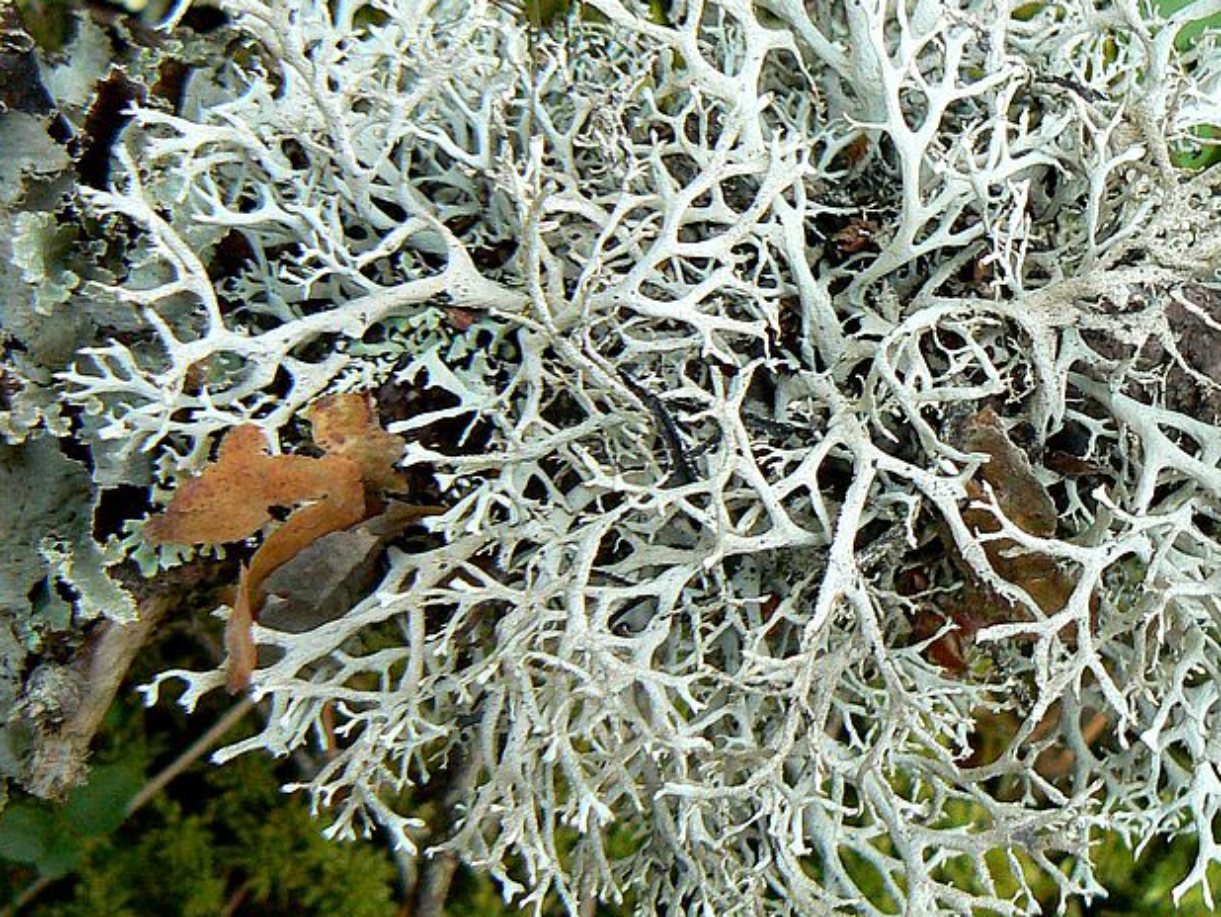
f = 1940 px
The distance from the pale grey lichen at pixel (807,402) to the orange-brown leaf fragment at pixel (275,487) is 0.029 meters.
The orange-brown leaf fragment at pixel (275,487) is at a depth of 0.105 meters.
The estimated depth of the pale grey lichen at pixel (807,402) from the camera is 0.109 meters.
